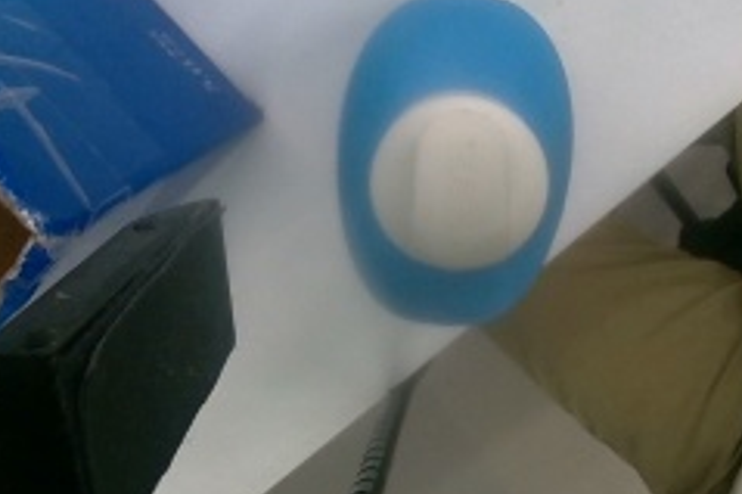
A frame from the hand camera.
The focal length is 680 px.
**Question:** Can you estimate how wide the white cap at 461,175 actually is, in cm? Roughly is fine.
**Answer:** Approximately 3 centimeters

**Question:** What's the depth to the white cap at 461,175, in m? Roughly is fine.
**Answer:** Approximately 0.11 meters

